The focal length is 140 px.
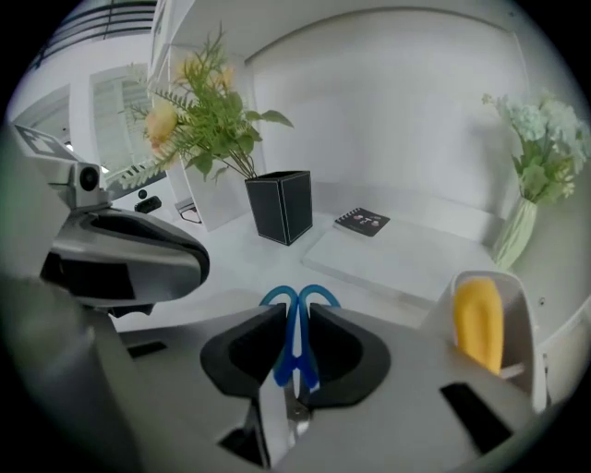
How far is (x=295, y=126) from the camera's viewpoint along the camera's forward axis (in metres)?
0.32

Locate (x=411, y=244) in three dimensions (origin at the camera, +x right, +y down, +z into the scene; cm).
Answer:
(18.9, 1.4, 19.5)

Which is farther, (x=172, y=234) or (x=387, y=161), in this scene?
(x=387, y=161)

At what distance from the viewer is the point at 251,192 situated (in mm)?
239

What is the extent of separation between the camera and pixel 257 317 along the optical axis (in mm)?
80

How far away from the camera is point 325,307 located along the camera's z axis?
0.10 metres

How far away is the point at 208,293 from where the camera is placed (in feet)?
0.58

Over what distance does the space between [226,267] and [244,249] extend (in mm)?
50

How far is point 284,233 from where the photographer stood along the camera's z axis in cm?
24.2

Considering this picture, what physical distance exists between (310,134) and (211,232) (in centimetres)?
36.5

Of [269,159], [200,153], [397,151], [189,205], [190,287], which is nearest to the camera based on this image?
[190,287]

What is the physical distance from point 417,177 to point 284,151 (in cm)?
35.0

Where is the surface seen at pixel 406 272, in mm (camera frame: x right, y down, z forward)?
(142, 49, 152)

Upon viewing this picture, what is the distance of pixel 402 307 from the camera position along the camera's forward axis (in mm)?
129

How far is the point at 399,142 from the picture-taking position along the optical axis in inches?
8.41

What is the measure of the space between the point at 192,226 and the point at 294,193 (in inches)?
14.88

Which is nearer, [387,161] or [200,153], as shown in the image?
[200,153]

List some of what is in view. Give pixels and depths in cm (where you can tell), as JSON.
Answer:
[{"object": "flat white board", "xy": [406, 259], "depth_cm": 17.1}, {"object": "small black booklet", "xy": [361, 222], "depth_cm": 25.9}, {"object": "scissors", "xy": [297, 345]}, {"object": "desk", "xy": [231, 255], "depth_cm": 24.9}, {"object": "slim pale vase", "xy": [513, 236]}, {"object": "square black vase", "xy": [280, 206], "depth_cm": 21.6}]
